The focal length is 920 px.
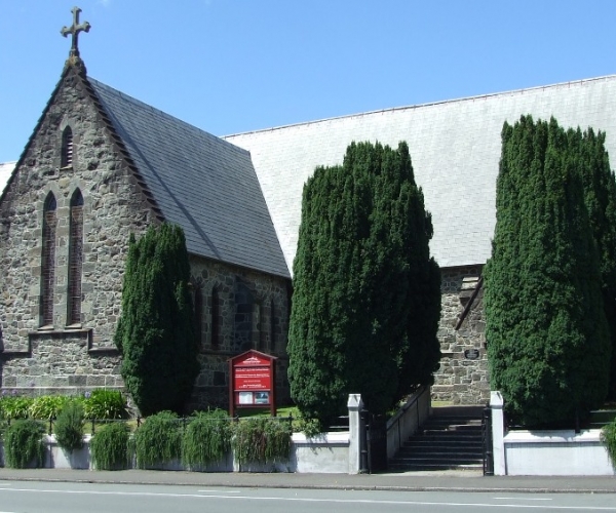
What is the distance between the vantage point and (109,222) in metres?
26.9

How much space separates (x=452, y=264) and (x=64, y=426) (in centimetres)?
1329

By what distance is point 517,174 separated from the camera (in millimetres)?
20078

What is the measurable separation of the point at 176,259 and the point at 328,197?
201 inches

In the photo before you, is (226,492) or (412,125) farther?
(412,125)

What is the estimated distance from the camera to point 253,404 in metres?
21.8

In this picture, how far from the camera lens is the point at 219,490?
57.9 ft

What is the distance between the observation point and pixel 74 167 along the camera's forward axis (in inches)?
1089

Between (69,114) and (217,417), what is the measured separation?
11.7m

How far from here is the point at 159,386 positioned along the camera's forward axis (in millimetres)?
23578

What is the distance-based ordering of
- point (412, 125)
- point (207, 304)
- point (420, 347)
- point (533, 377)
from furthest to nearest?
1. point (412, 125)
2. point (207, 304)
3. point (420, 347)
4. point (533, 377)

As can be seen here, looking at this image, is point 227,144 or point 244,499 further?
point 227,144

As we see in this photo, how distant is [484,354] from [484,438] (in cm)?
928

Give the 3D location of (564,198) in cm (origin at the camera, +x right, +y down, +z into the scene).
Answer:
(543, -123, 1948)

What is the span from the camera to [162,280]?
2406 centimetres

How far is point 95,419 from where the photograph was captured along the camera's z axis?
24.0m

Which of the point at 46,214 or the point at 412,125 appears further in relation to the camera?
the point at 412,125

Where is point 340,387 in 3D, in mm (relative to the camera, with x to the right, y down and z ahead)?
(716, 2897, 20344)

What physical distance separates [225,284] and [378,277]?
8.58 metres

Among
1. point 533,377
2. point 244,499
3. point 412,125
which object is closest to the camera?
point 244,499

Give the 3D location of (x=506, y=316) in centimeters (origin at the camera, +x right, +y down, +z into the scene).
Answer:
(422, 128, 1955)

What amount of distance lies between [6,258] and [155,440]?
992 cm

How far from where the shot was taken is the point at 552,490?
16344mm
